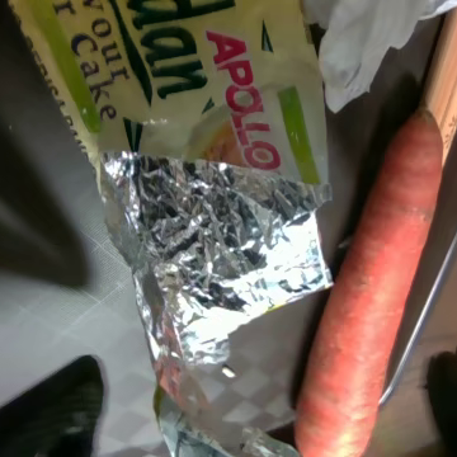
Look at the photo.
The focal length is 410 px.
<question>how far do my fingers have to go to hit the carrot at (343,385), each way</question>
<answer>2.7cm to the right / 3.6cm down / 3.0cm forward</answer>
